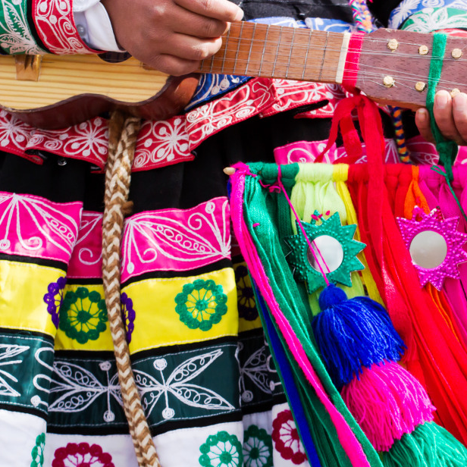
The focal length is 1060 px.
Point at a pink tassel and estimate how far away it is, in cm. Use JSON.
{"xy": [387, 402], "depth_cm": 96.3}
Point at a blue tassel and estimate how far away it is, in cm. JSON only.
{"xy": [353, 334], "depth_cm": 98.5}
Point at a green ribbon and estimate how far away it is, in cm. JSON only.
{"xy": [431, 87], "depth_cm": 106.8}
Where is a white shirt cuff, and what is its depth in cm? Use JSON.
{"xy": [93, 6], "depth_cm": 103.8}
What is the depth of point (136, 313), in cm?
104.2
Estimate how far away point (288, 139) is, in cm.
113.8
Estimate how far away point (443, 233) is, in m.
1.063
